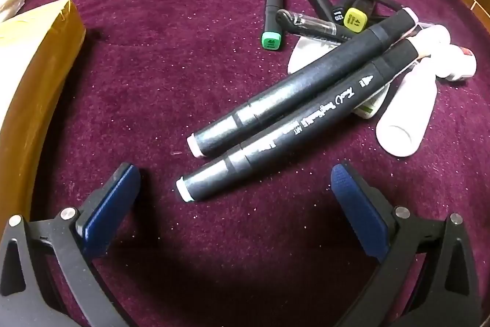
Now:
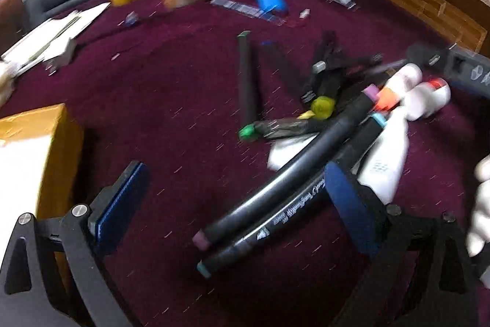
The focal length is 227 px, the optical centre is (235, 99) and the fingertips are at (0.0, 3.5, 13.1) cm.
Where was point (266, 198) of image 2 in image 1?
[278, 101]
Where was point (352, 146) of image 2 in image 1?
[384, 60]
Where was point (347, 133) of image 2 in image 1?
[379, 47]
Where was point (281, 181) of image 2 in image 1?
[299, 84]
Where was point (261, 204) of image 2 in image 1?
[271, 107]
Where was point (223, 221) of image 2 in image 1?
[221, 124]
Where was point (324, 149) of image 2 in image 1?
[353, 57]
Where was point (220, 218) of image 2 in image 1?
[219, 121]
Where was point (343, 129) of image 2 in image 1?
[377, 40]
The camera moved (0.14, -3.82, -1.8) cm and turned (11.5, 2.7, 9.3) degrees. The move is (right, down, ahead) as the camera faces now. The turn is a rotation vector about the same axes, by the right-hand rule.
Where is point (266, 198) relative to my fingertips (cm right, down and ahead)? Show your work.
Same point in image 1: (278, 101)
Lens distortion: too large to triangulate
Depth by eye: about 11.7 cm
Right of the camera: about 1.7 cm
Down from the camera: about 5.6 cm
Offset = (right, down, depth) - fingertips = (1.7, 5.6, 11.7) - (0.0, 3.5, 13.1) = (1.7, 2.1, -1.4) cm
If I closed now, would that point be between the fingertips? maybe
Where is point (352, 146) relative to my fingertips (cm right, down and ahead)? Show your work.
Same point in image 1: (384, 60)
Lens distortion: too large to triangulate
Depth by eye: about 11.6 cm
Right of the camera: about 6.7 cm
Down from the camera: about 2.7 cm
Offset = (right, down, depth) - fingertips = (6.7, 2.7, 11.6) - (0.0, 3.5, 13.1) = (6.7, -0.8, -1.5) cm
If I closed now, would that point be between the fingertips? no
